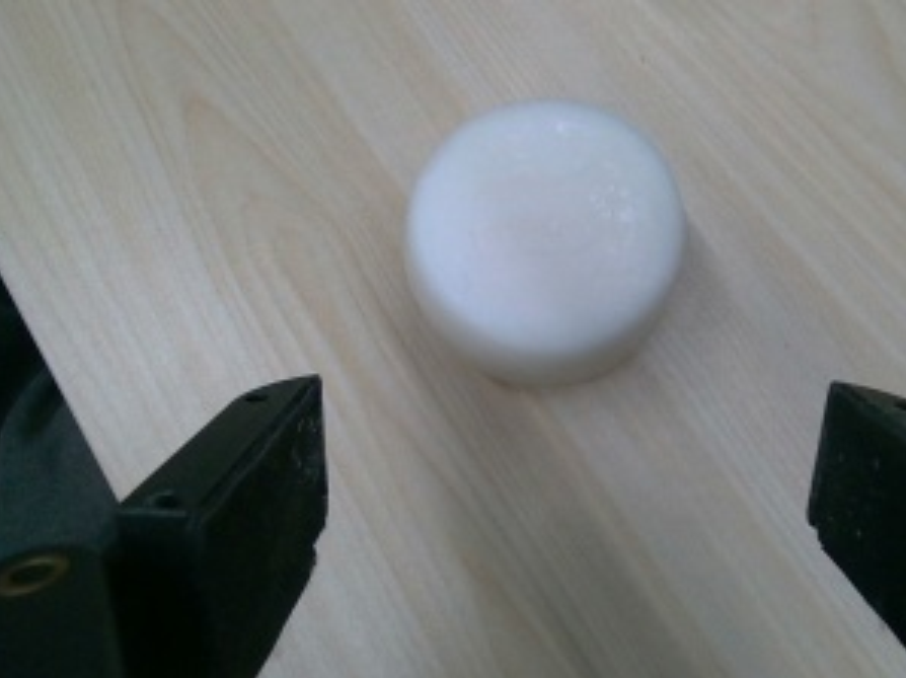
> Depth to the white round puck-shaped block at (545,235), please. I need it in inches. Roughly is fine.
Approximately 6 inches
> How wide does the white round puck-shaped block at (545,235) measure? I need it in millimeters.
Approximately 63 millimeters
